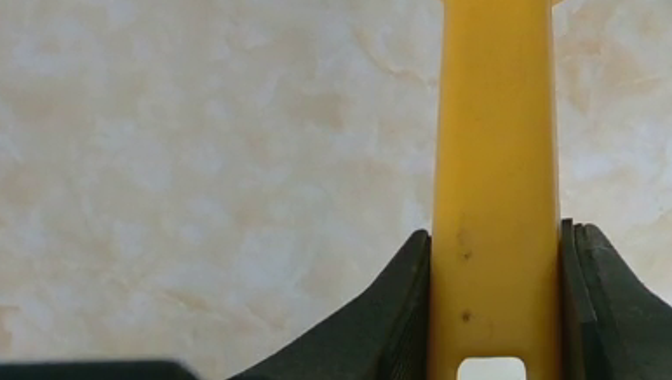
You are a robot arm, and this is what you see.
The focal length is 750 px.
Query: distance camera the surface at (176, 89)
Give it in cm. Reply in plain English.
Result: The surface at (176, 89) sits 33.2 centimetres from the camera.
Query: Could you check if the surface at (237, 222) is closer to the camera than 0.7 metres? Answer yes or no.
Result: yes
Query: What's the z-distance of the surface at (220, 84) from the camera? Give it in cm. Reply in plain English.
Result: Along the camera's viewing axis, the surface at (220, 84) is 32.5 centimetres out.
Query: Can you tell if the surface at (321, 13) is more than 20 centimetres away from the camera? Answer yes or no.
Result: yes
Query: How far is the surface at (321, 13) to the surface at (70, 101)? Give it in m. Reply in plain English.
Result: A string stretched from the surface at (321, 13) to the surface at (70, 101) would measure 0.120 metres.
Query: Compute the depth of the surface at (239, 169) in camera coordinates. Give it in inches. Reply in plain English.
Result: The z-distance from the camera to the surface at (239, 169) is 13.2 inches.
